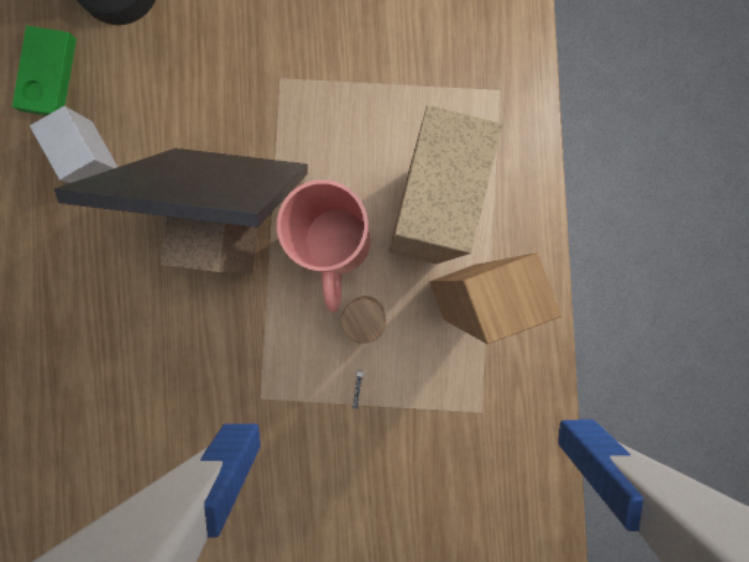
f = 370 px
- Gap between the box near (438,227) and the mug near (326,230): 0.021 m
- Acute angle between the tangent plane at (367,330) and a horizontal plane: 0 degrees
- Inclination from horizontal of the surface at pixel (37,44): 0 degrees
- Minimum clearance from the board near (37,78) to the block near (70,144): 0.019 m
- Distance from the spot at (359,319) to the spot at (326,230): 0.116 m
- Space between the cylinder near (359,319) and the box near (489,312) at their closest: 0.057 m
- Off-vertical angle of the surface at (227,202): 31 degrees
